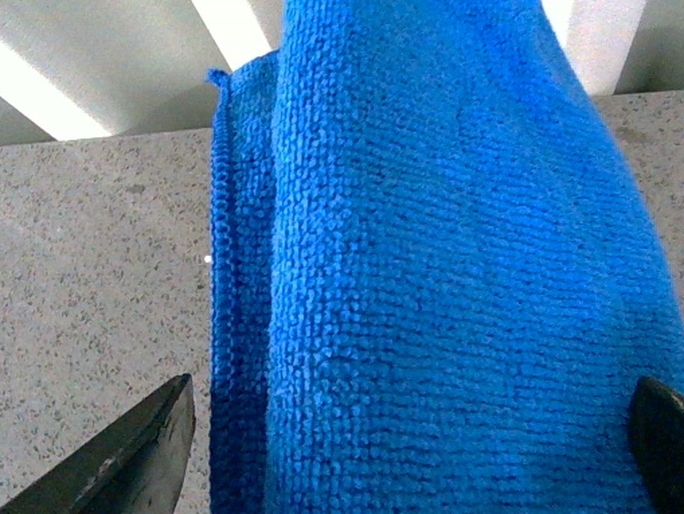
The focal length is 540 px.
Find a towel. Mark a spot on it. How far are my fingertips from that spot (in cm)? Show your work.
Where the fingertips would meet: pixel (403, 398), depth ≈ 10.2 cm
Towel: pixel (445, 304), depth ≈ 9.1 cm
Ahead = object depth − fingertip depth = 9.1 − 10.2 = -1.1 cm
Right of the fingertips ≈ 0.6 cm
Down from the fingertips ≈ -1.8 cm
Distance = √(ahead² + right² + down²) = √((-1.1)² + 0.6² + (-1.8)²) = 2.2 cm
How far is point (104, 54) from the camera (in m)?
0.32
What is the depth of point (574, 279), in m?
0.11
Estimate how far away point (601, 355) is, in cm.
10.6
